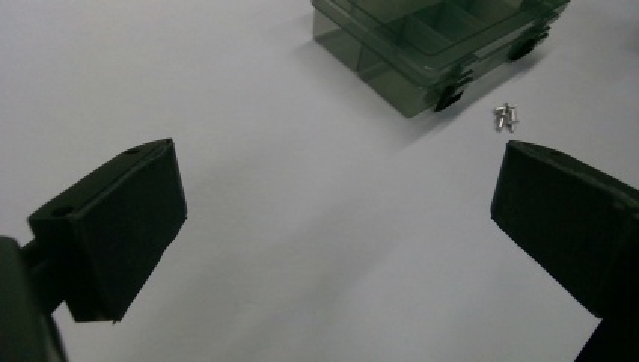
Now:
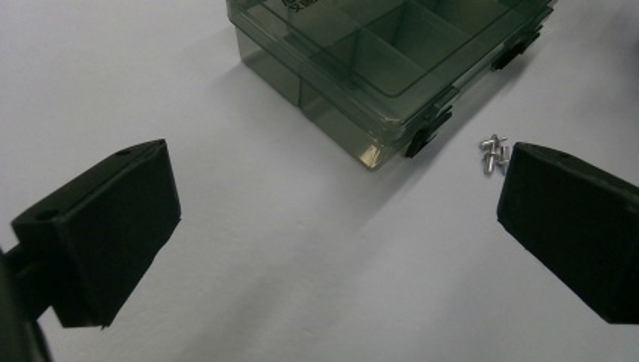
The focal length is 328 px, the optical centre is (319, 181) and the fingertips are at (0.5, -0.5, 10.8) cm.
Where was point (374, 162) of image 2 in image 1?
[411, 108]
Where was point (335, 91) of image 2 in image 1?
[388, 50]
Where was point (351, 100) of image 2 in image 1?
[400, 55]
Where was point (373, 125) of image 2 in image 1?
[414, 74]
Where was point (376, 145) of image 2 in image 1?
[415, 92]
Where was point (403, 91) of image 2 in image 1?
[437, 52]
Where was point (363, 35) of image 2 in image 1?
[410, 19]
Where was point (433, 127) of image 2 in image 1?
[457, 84]
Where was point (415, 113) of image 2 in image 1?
[445, 66]
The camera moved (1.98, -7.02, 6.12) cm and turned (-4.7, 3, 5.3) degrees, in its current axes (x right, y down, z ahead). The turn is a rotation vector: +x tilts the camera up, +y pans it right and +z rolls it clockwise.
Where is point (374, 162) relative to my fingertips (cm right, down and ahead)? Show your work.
Same point in image 1: (411, 108)
Lens distortion: small
Without the rotation = (411, 108) rotated by (4.7, -3, -5.3) degrees = (386, 73)
Parallax in y = 73 - 162 = -89 px
Pixels from centre = 73 - 181 = -108 px
Depth = (focal length * move down - pixels from centre * move ahead) / parallax = (328 * (-7.02) - (-108) * 6.12) / (-89) = (-2302.56 - (-660.96)) / (-89) = -1641.6 / (-89) = 18.4 cm
Right of the camera = (x - centre x) * depth / focal length = (374 - 319) * 18.4 / 328 = 3.1 cm
Down from the camera = (y - centre y) * depth / focal length = (162 - 181) * 18.4 / 328 = -1.1 cm
From the fingertips = (right, down, depth) - fingertips = (3.1, -1.1, 18.4) - (0.5, -0.5, 10.8) = (2.6, -0.6, 7.6) cm
Is that point where the fingertips would close? no
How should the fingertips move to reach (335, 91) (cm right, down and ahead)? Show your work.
Same point in image 1: (388, 50)
Lens distortion: small
Without the rotation = (388, 50) rotated by (4.7, -3, -5.3) degrees = (359, 14)
Parallax in y = 14 - 91 = -77 px
Pixels from centre = 14 - 181 = -167 px
Depth = (focal length * move down - pixels from centre * move ahead) / parallax = (328 * (-7.02) - (-167) * 6.12) / (-77) = (-2302.56 - (-1022.04)) / (-77) = -1280.52 / (-77) = 16.6 cm
Right of the camera = (x - centre x) * depth / focal length = (335 - 319) * 16.6 / 328 = 0.8 cm
Down from the camera = (y - centre y) * depth / focal length = (91 - 181) * 16.6 / 328 = -4.6 cm
From the fingertips = (right, down, depth) - fingertips = (0.8, -4.6, 16.6) - (0.5, -0.5, 10.8) = (0.3, -4.1, 5.8) cm
Is that point where the fingertips would close? no
